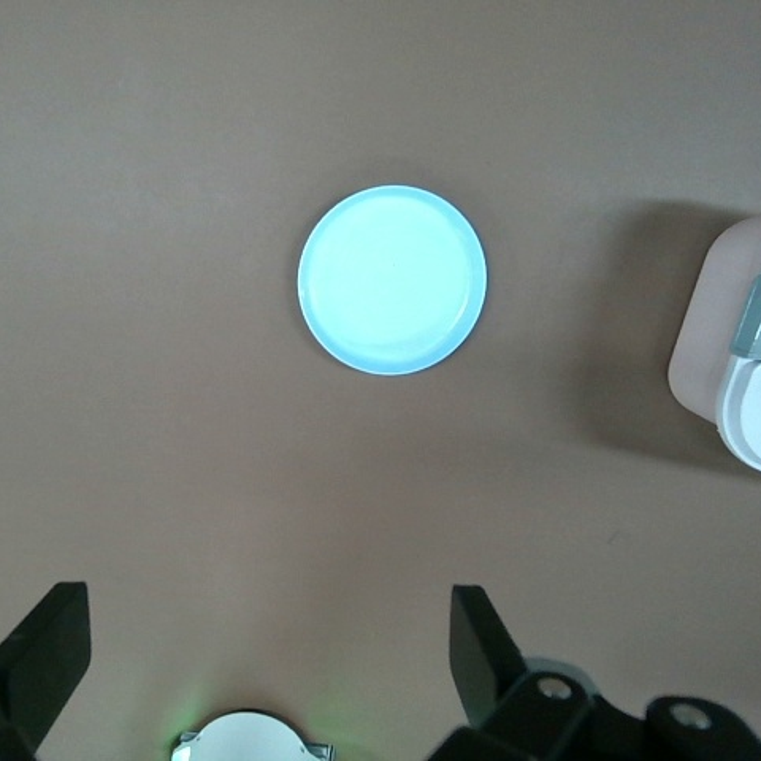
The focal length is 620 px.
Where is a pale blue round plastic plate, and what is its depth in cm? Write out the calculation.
Pixel: (392, 265)
Endpoints: (325, 347), (459, 213)
Span in pixels = √((459 − 325)² + (347 − 213)²) = 190 px
Actual span ≈ 18.5 cm
Distance from the camera = focal length × actual span ÷ span in pixels = 620 × 18.5 ÷ 190 = 60.4 cm
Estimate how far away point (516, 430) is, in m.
0.65
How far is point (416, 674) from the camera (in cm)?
71.7
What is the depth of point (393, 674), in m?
0.72
